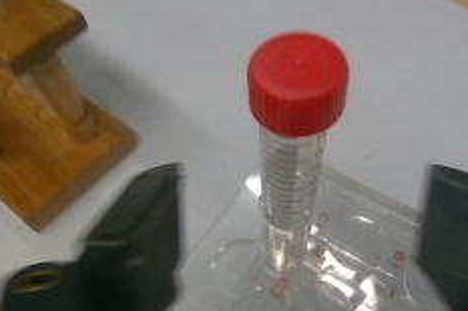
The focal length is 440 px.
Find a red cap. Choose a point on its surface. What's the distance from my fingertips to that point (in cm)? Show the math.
Where the fingertips would meet: pixel (292, 197), depth ≈ 11.2 cm
Red cap: pixel (298, 65), depth ≈ 8.7 cm
Forward = object depth - fingertip depth = 8.7 - 11.2 = -2.5 cm
Right of the fingertips ≈ -0.1 cm
Down from the fingertips ≈ -2.8 cm
Straight-line distance = √(forward² + right² + down²) = √((-2.5)² + (-0.1)² + (-2.8)²) = 3.8 cm
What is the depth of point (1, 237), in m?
0.21
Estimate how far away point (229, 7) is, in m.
0.31
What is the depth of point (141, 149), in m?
0.24
